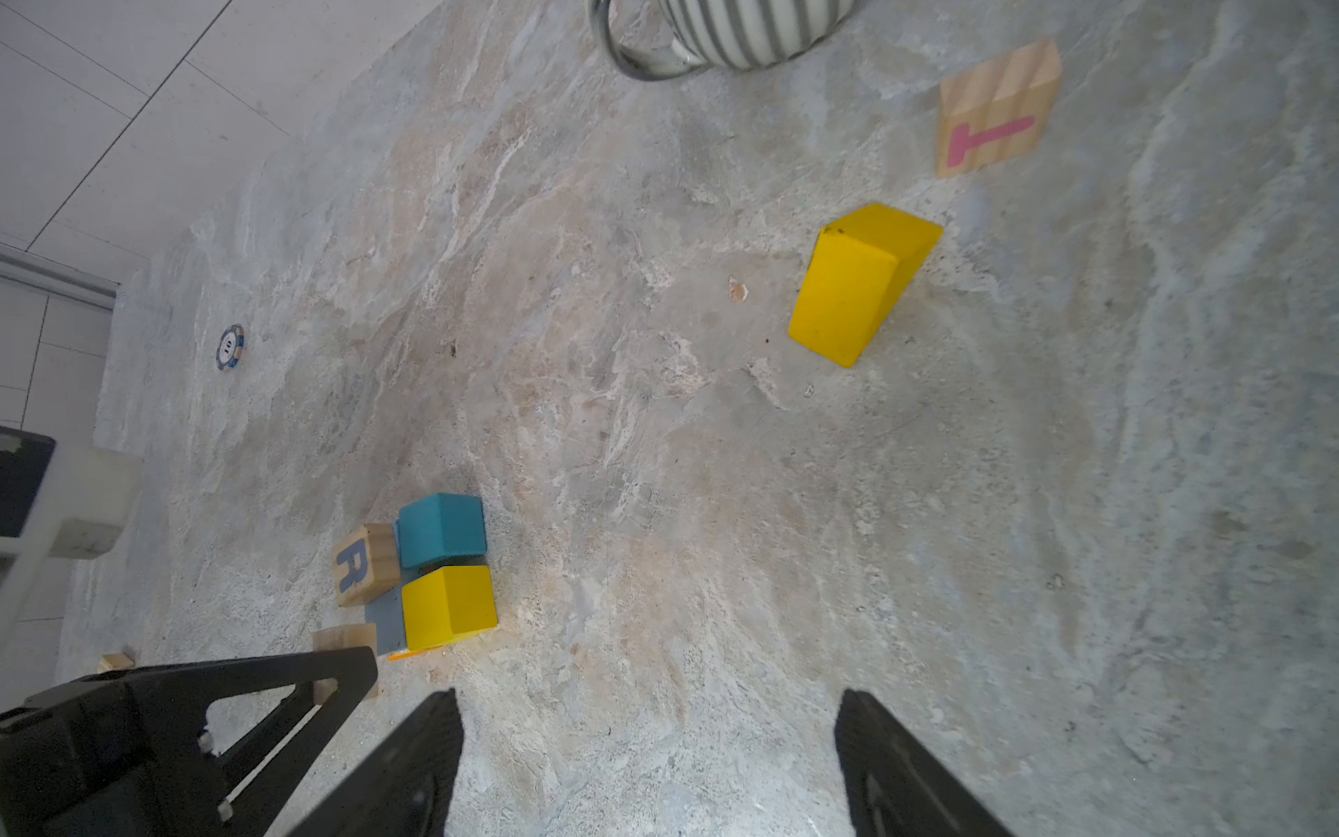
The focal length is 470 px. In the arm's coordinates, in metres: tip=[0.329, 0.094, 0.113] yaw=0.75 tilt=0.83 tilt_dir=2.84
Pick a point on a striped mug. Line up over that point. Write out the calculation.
Striped mug: pixel (727, 33)
Where the gripper would land: (764, 649)
Gap right in the image: about 0.011 m (measured in the arm's xy plane; from this camera angle, the point appears left of the landing spot)
Gap up in the image: about 0.223 m
Image right, in the arm's axes = (cos(yaw), sin(yaw)) = (cos(0.75), sin(0.75)) = (0.732, 0.682)
Image up, in the arm's axes = (-sin(yaw), cos(yaw)) = (-0.682, 0.732)
Move = gap right * image right + gap up * image up = 0.011 * (0.732, 0.682) + 0.223 * (-0.682, 0.732) = (-0.144, 0.171) m
Goal = tip + move = (0.329, 0.094) + (-0.144, 0.171) = (0.185, 0.265) m
Distance to move = sqrt((-0.144)^2 + 0.171^2) = 0.224 m
Lined up before the move (within 0.02 m)? 0.224 >= 0.02, so no
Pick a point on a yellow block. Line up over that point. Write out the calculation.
Yellow block: pixel (872, 248)
Where the gripper would land: (764, 649)
Gap right in the image: about 0.052 m
Gap up in the image: about 0.125 m
Image right, in the arm's axes = (cos(yaw), sin(yaw)) = (cos(0.75), sin(0.75)) = (0.732, 0.682)
Image up, in the arm's axes = (-sin(yaw), cos(yaw)) = (-0.682, 0.732)
Move = gap right * image right + gap up * image up = 0.052 * (0.732, 0.682) + 0.125 * (-0.682, 0.732) = (-0.047, 0.127) m
Goal = tip + move = (0.329, 0.094) + (-0.047, 0.127) = (0.282, 0.221) m
Distance to move = sqrt((-0.047)^2 + 0.127^2) = 0.135 m
Lined up before the move (within 0.02 m)? 0.135 >= 0.02, so no
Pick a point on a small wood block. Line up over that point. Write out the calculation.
Small wood block: pixel (997, 100)
Where the gripper would land: (764, 649)
Gap right in the image: about 0.091 m
Gap up in the image: about 0.161 m
Image right, in the arm's axes = (cos(yaw), sin(yaw)) = (cos(0.75), sin(0.75)) = (0.732, 0.682)
Image up, in the arm's axes = (-sin(yaw), cos(yaw)) = (-0.682, 0.732)
Move = gap right * image right + gap up * image up = 0.091 * (0.732, 0.682) + 0.161 * (-0.682, 0.732) = (-0.043, 0.180) m
Goal = tip + move = (0.329, 0.094) + (-0.043, 0.180) = (0.286, 0.274) m
Distance to move = sqrt((-0.043)^2 + 0.180^2) = 0.185 m
Lined up before the move (within 0.02 m)? 0.185 >= 0.02, so no
